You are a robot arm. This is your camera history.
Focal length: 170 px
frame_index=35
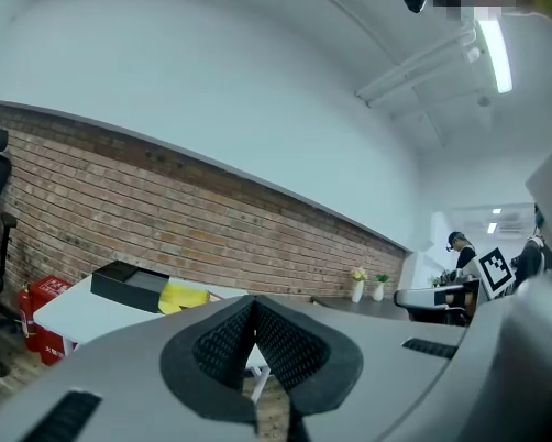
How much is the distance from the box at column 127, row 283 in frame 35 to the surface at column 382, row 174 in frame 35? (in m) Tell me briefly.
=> About 2.12 m apart.
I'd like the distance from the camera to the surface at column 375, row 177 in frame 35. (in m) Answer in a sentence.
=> The surface at column 375, row 177 in frame 35 sits about 1.51 m away.
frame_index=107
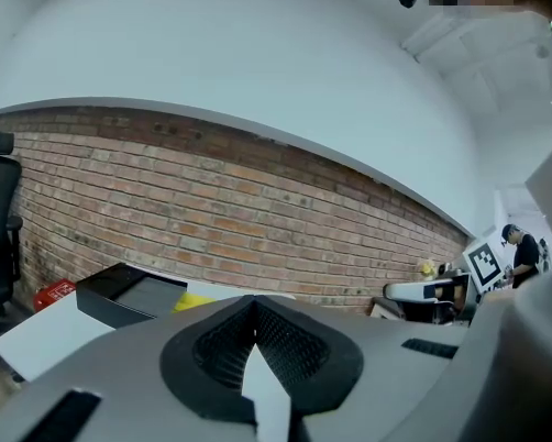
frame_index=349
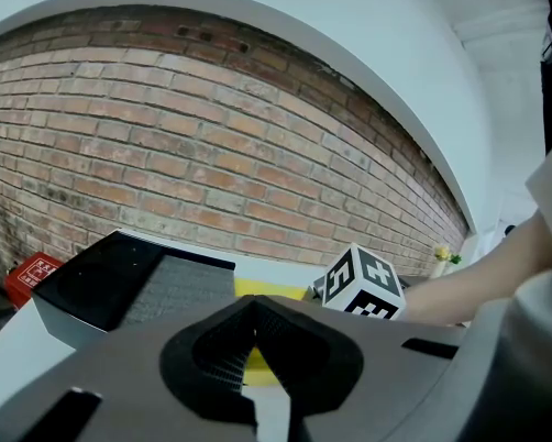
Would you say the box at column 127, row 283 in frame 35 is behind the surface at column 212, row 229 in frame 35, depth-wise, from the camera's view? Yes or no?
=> no
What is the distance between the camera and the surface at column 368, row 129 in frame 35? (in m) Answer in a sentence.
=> That's 1.49 m.
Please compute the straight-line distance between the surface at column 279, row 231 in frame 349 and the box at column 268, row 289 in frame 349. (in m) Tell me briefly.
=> Just about 0.24 m.
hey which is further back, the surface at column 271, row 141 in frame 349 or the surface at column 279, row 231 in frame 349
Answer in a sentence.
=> The surface at column 279, row 231 in frame 349 is farther.
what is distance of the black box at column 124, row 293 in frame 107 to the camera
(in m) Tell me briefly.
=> Somewhere near 0.30 m.
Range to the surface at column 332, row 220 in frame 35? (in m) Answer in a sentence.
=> The surface at column 332, row 220 in frame 35 sits about 1.39 m away.
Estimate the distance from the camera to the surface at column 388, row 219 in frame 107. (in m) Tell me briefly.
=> 0.96 m.
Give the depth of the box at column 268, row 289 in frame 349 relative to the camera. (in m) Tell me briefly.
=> 0.35 m from the camera.
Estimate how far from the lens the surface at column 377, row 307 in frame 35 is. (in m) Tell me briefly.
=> About 1.32 m from the camera.
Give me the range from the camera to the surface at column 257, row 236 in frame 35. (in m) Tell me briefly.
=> 1.04 m or so.
